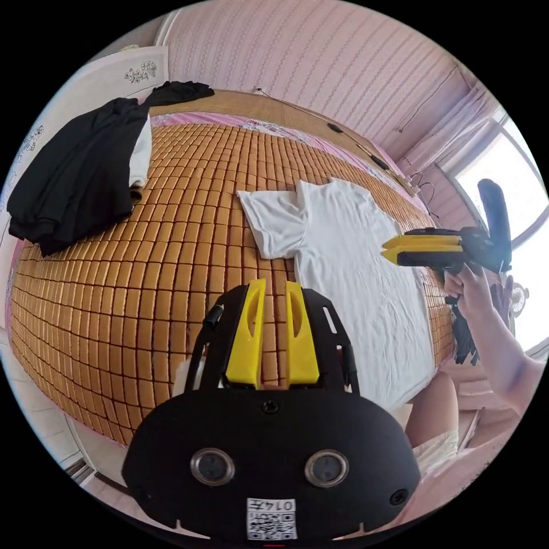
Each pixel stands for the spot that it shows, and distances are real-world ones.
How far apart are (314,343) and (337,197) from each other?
1.550 ft

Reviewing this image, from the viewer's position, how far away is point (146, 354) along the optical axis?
160 mm

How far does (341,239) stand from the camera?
359mm

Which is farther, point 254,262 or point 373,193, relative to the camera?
point 373,193

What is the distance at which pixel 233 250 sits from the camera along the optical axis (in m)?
0.258

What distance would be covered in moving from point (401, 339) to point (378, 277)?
0.169 meters

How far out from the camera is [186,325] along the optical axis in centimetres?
19.4

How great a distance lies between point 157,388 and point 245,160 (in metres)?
0.516

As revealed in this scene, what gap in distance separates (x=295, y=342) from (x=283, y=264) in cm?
21.6

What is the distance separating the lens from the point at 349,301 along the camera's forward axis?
0.300m

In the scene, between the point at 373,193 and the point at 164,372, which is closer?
the point at 164,372

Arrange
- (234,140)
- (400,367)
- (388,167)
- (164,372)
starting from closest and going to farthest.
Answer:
(164,372)
(400,367)
(234,140)
(388,167)

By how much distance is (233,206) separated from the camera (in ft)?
0.959

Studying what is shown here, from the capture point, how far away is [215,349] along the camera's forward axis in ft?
0.226

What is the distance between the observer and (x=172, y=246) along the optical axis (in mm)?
225

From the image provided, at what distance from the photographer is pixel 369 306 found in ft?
1.031

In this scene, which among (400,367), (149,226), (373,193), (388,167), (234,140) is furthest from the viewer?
(388,167)

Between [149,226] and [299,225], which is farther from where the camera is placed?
[299,225]

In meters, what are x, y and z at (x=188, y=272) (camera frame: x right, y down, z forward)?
(-0.134, -0.011, 0.219)

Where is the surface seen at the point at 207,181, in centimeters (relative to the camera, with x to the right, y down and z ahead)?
(-15.2, -21.2, 29.1)

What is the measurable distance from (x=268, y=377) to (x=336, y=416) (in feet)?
0.638

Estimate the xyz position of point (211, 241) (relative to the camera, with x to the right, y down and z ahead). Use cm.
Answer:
(-11.1, -6.4, 25.1)

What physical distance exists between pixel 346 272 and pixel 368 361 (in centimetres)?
19.0
